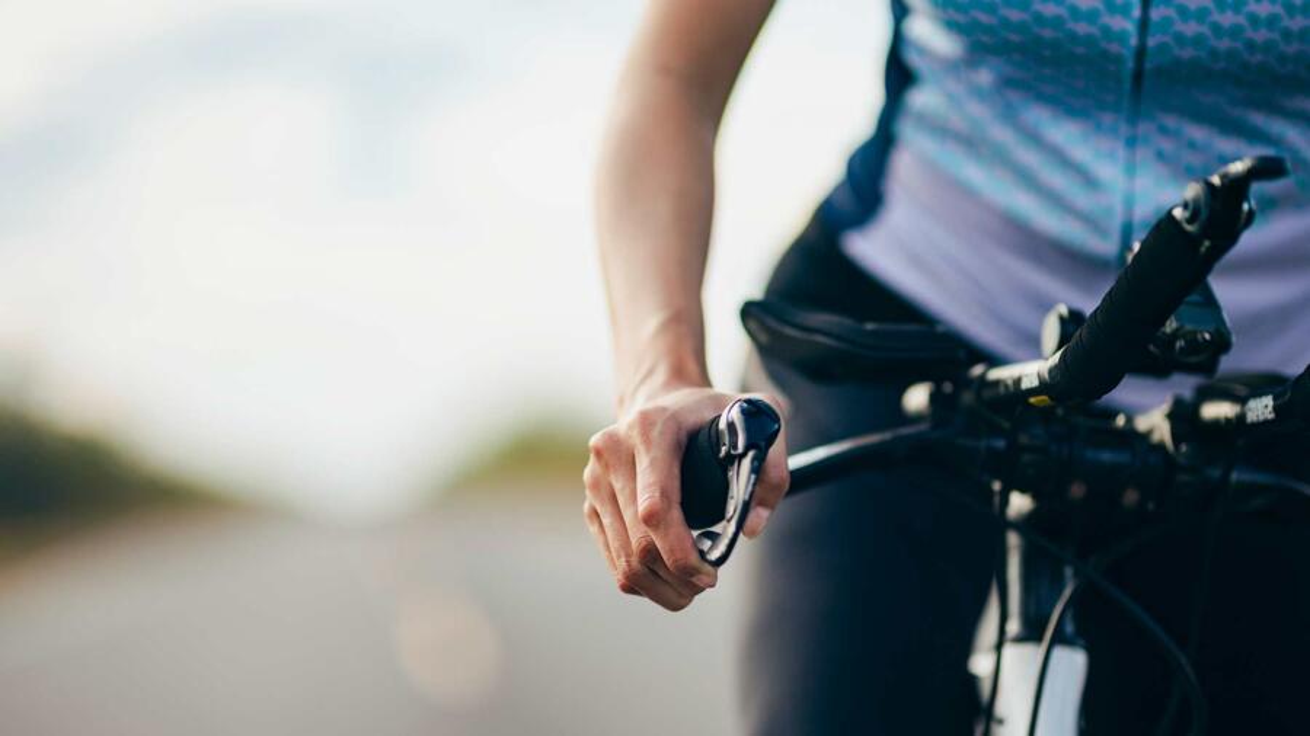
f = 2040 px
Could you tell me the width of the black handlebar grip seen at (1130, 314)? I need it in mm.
31 mm.
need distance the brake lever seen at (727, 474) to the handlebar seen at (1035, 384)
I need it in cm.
17.9 cm.
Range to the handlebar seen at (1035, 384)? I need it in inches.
44.5 in.
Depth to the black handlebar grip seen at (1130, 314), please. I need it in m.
1.010 m.
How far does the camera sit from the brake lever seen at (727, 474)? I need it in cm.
112.0 cm.
